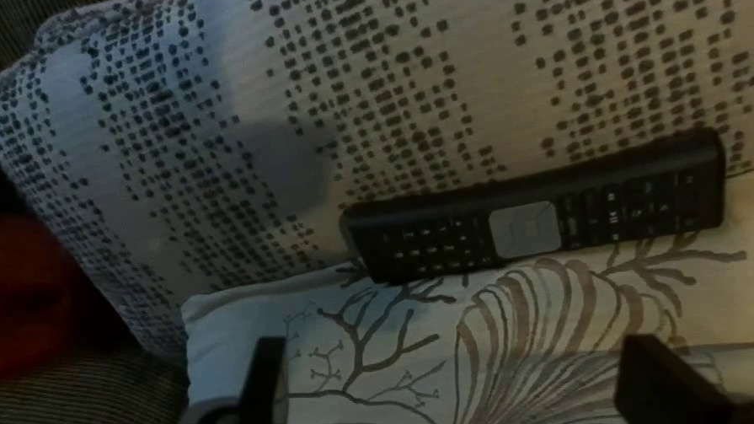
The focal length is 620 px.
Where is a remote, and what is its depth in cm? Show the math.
Position in the image: (538, 209)
Edges: (359, 254), (724, 174)
Apparent span = √((724 - 359)² + (254 - 174)²) = 374 px
Actual span ≈ 19.5 cm
Distance = focal length · actual span / apparent span = 620 · 19.5 / 374 = 32.3 cm
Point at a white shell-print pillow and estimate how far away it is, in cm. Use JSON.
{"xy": [370, 335], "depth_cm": 36.5}
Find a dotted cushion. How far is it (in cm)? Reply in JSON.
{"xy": [370, 89], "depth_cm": 32.0}
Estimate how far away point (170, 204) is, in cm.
38.5
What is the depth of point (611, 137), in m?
0.32
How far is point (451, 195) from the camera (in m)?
0.35
